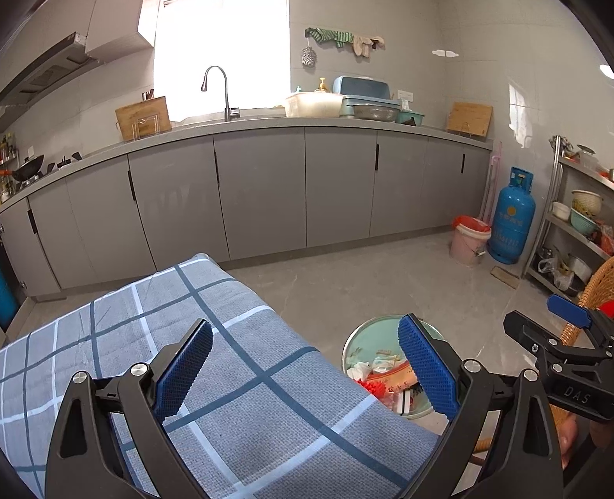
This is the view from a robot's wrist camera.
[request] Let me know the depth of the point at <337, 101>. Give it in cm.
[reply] The z-distance from the camera to the point at <337, 101> is 104.9 cm.
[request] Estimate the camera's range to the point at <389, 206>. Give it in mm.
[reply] The distance from the camera to the point at <389, 206> is 1413 mm.
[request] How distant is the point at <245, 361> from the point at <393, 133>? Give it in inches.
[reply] The point at <245, 361> lies at a distance from the point at <393, 133> of about 52.4 in.
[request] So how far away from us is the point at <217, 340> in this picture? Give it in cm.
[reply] The point at <217, 340> lies at roughly 30.1 cm from the camera.
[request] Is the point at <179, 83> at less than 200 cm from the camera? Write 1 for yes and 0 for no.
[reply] 1
